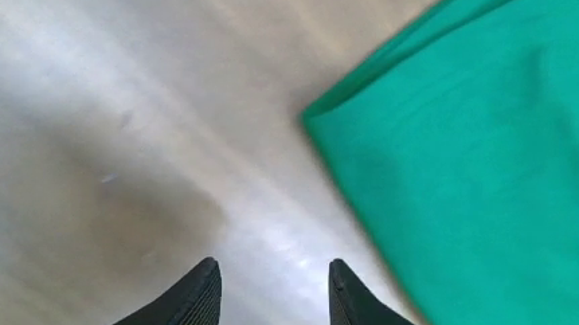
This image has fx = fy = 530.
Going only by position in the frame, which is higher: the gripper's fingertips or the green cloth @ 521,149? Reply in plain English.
In the frame, the green cloth @ 521,149 appears higher than the gripper's fingertips.
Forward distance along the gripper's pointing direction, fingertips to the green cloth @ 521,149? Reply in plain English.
For the fingertips to be even with the green cloth @ 521,149, the arm must advance 3.7 in.
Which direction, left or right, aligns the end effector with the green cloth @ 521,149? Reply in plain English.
In this image, the green cloth @ 521,149 sits on the gripper's right.
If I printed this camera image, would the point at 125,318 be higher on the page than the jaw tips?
No.
